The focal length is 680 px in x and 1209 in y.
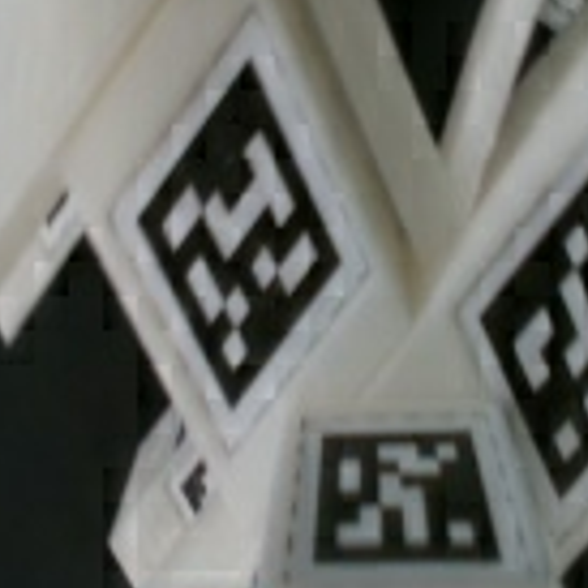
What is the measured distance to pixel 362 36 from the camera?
0.095 m

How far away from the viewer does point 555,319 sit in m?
0.091

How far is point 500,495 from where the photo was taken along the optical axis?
2.87 inches

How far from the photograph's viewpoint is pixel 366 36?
0.312ft

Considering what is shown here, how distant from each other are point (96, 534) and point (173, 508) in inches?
1.97

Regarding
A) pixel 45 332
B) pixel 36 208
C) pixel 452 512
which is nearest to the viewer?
pixel 452 512

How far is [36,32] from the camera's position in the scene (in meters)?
0.088

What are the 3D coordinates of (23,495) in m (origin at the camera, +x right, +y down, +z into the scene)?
(-0.082, 0.035, 0.215)

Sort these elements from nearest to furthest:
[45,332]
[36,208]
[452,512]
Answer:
[452,512] → [36,208] → [45,332]

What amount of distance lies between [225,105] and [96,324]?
0.126 meters

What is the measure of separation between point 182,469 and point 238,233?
91 mm

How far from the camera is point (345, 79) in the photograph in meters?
0.096

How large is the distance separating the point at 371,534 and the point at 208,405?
0.034 metres

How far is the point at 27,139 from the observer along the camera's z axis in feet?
0.297

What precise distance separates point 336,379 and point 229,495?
18 millimetres

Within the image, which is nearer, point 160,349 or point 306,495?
point 306,495

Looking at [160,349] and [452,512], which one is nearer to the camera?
[452,512]

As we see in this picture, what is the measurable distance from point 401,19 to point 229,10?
0.103 metres

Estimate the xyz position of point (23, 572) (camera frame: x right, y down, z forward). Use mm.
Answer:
(-84, 49, 219)

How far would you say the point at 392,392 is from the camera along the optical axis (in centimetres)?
9.5

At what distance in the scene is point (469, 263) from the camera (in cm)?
9.1

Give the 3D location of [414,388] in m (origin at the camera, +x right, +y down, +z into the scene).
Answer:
(0.017, 0.007, 0.094)
